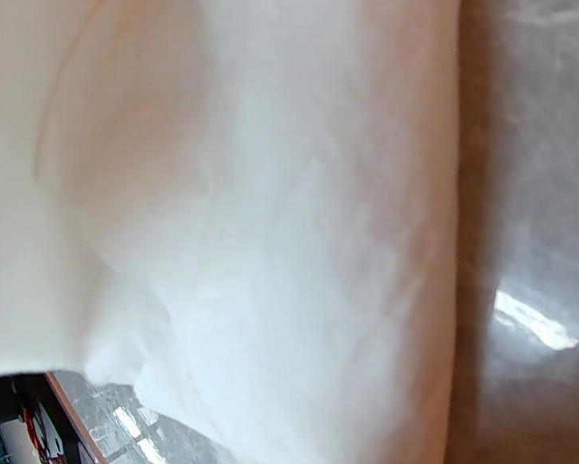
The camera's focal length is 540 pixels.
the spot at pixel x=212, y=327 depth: 11.3 cm.
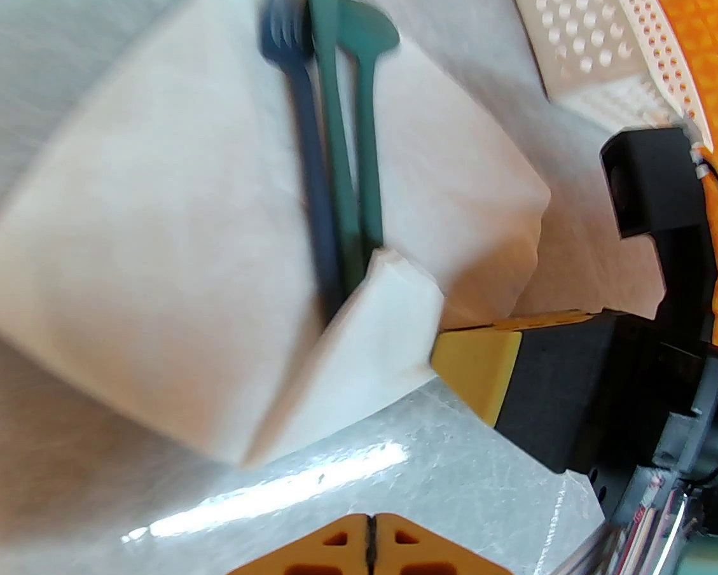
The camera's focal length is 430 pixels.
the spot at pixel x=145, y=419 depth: 11.3 cm.
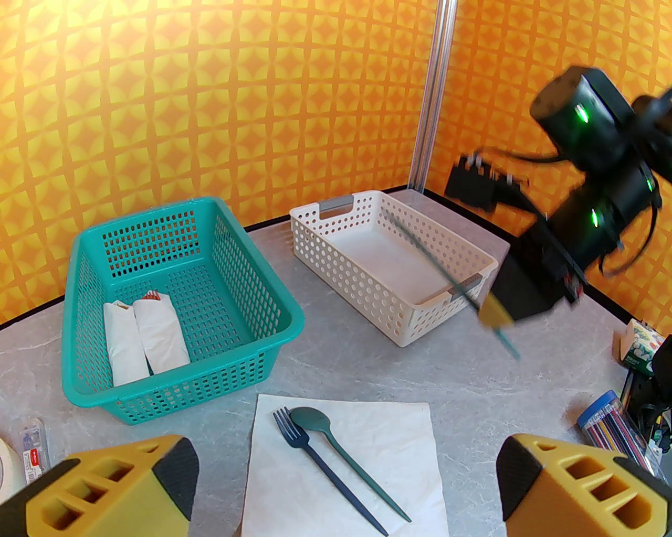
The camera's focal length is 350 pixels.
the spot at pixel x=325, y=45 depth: 57.2 cm.
